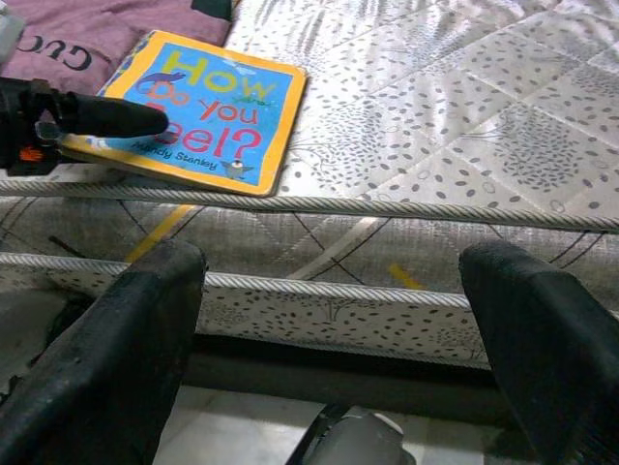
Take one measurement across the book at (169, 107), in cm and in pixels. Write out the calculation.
Actual span ≈ 17.2 cm
Opposite edges: (102, 89), (287, 139)
Apparent span = √((287 - 102)² + (139 - 89)²) = 192 px
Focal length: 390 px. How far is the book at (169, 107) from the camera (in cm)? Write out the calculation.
Depth = focal length × actual span / apparent span = 390 × 17.2 / 192 = 34.9 cm
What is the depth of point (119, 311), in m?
0.064
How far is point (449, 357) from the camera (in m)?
0.410
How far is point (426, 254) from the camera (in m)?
0.299
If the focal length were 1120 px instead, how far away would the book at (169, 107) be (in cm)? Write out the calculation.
Depth = focal length × actual span / apparent span = 1120 × 17.2 / 192 = 100.3 cm
